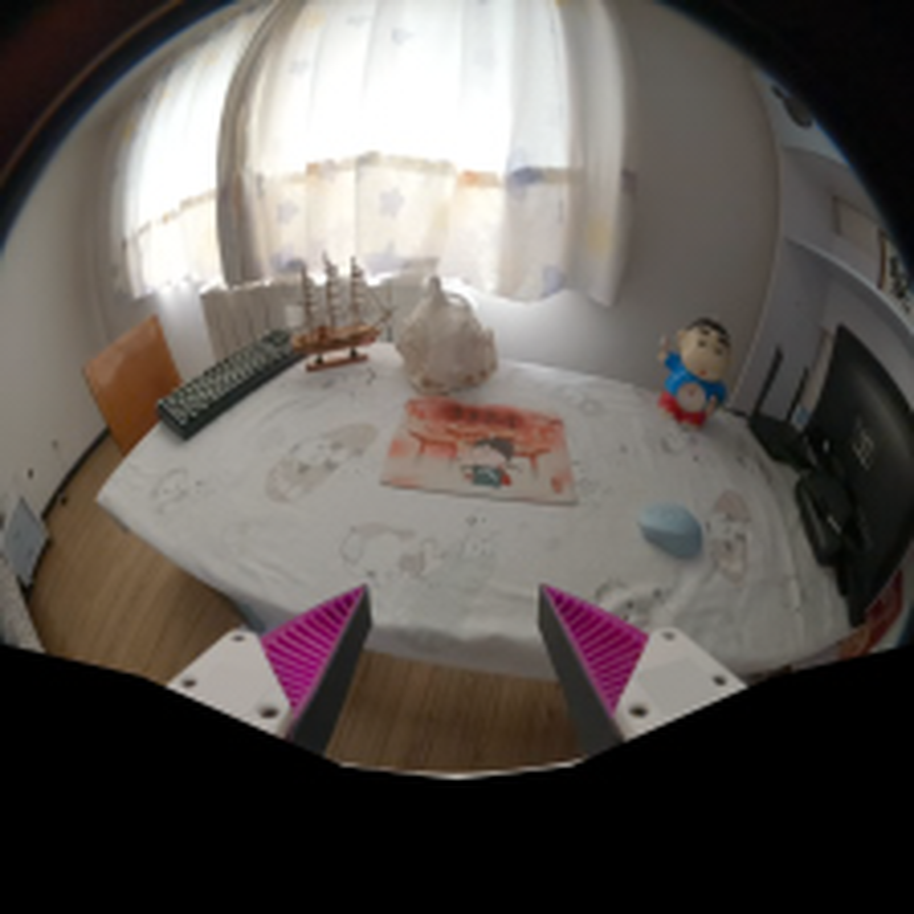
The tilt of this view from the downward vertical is 47 deg.
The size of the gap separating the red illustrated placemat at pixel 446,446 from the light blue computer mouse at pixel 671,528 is 97 mm.
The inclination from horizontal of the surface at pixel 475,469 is 1 deg.
